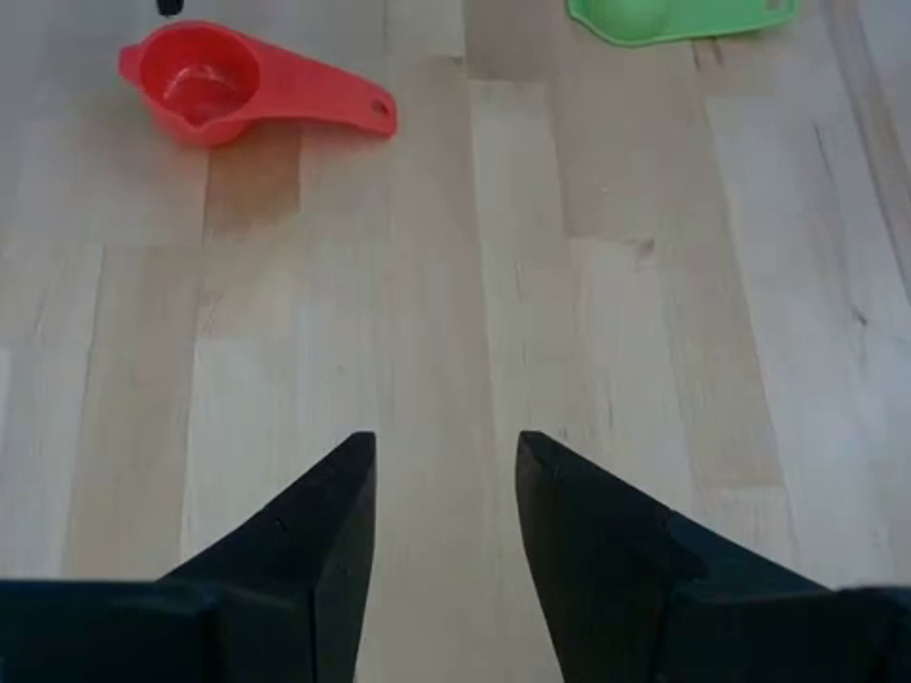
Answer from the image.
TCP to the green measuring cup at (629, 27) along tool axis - 31.2 cm
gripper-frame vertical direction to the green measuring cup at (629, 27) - up
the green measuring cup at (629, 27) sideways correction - 13.4 cm to the right
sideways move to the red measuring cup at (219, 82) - 9.9 cm to the left
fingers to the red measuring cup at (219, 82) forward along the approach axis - 25.1 cm
